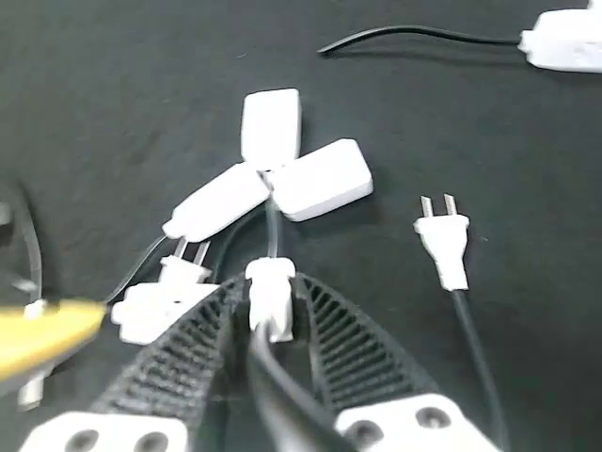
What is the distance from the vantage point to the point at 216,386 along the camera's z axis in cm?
9.0

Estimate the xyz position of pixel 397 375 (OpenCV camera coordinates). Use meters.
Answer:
(0.021, 0.032, 0.088)

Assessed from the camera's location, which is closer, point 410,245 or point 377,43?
point 410,245

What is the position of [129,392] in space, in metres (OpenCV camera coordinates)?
(-0.032, 0.033, 0.083)

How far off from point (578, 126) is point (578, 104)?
0.016 m

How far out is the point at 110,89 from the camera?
0.297 meters

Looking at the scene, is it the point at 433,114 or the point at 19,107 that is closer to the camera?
the point at 433,114

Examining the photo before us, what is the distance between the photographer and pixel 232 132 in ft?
0.884

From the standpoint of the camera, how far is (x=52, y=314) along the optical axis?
14.0cm

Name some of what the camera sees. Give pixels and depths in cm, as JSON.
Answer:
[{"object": "white plug", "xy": [270, 287], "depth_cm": 12.4}, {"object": "outlet blocks", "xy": [282, 170], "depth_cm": 22.8}, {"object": "loose two-prong plug", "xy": [443, 241], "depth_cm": 21.6}]

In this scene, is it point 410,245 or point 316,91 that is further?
point 316,91

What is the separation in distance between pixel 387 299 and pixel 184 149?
0.153 m

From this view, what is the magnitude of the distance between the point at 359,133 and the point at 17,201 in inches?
8.66

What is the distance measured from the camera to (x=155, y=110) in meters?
0.285

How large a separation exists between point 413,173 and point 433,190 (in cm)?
1.5

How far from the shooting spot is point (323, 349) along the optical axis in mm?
97

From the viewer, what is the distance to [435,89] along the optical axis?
0.260 meters

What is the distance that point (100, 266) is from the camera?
0.248 m
